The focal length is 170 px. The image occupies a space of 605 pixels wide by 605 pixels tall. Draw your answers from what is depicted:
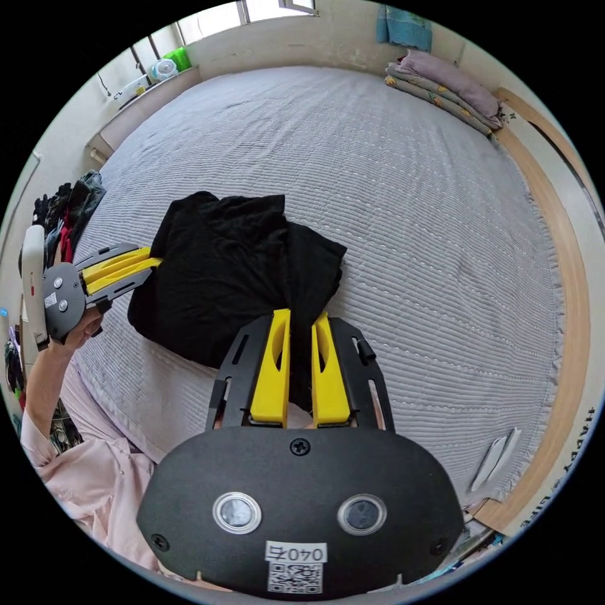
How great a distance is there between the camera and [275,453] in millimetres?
42

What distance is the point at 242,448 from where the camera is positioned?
0.042 metres

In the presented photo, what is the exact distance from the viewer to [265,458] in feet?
0.132

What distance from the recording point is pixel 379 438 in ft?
0.146

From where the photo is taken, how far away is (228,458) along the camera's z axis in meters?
0.039

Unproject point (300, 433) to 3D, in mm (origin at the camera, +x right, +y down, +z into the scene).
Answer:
(-1, 40, 47)

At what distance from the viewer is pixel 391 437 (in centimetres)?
4.4

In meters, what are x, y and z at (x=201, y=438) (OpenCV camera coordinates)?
(-0.033, 0.043, 0.043)

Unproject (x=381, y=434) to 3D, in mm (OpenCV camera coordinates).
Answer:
(26, 42, 46)

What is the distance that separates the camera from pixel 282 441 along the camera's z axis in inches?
1.77

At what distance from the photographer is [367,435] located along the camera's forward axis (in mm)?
45

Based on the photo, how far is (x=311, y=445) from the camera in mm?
44
